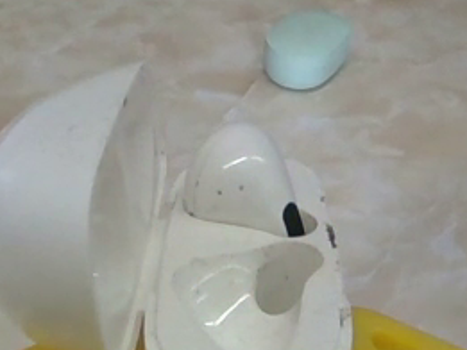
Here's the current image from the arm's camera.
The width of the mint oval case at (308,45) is 5.0 cm.
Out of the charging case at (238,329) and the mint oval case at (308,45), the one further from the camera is the mint oval case.
